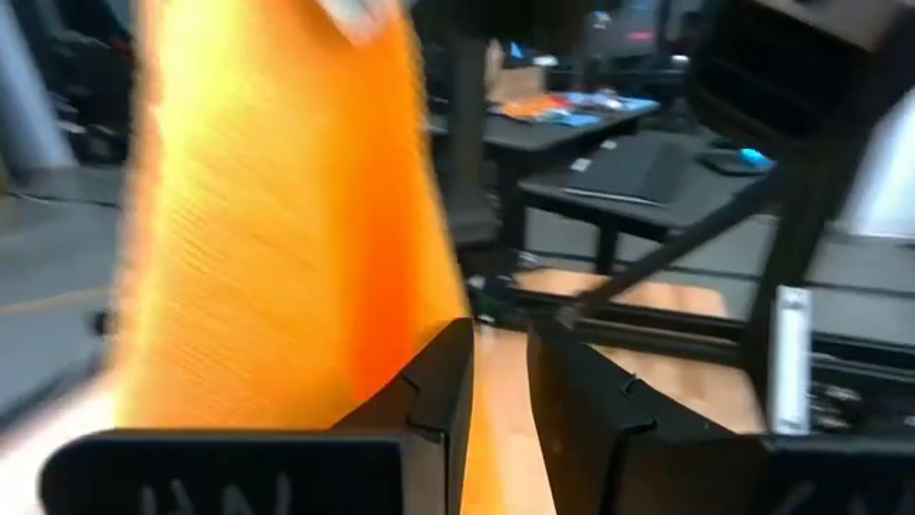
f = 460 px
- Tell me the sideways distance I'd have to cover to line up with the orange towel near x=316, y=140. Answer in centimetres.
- 3.8 centimetres to the left
